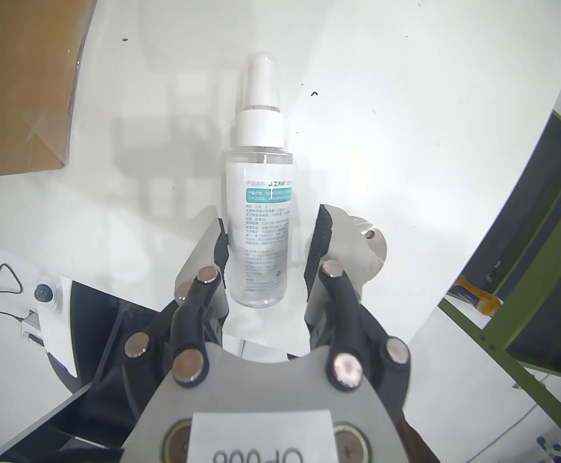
**Question:** how far away is pixel (462, 425) from the camera in this shot
**Answer:** 1132mm

**Question:** Report the depth value at pixel (355, 115).
**Answer:** 134mm

**Question:** Camera distance of pixel (472, 162)?
**Answer:** 140mm

